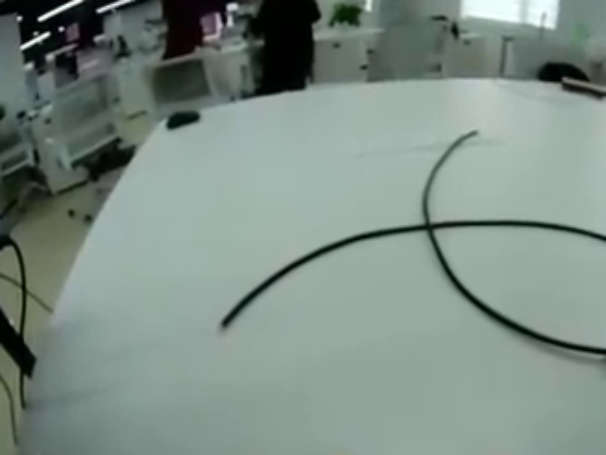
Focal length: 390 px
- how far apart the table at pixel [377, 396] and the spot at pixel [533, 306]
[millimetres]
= 169
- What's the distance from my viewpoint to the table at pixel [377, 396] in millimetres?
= 258
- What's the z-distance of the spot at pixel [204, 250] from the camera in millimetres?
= 462
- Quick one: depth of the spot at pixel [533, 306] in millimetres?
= 301
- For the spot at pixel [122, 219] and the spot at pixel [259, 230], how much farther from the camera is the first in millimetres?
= 107
